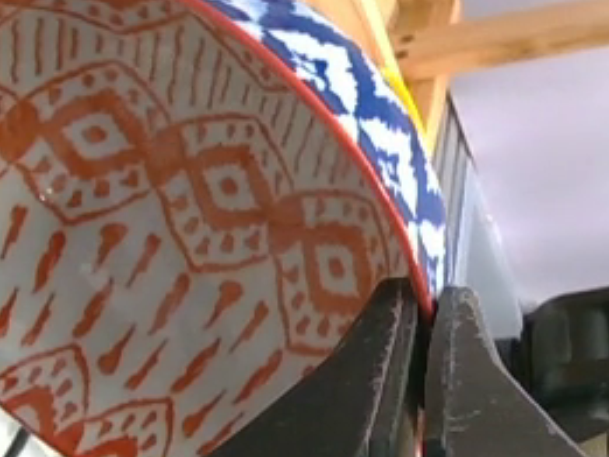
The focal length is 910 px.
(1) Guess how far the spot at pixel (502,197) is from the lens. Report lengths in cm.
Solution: 89.1
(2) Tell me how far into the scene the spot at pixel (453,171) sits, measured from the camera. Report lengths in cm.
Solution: 79.5
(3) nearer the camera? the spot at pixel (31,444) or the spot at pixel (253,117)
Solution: spot at pixel (253,117)
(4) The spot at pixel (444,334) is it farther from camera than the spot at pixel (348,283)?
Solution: nope
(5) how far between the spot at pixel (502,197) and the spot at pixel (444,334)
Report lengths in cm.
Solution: 79.8
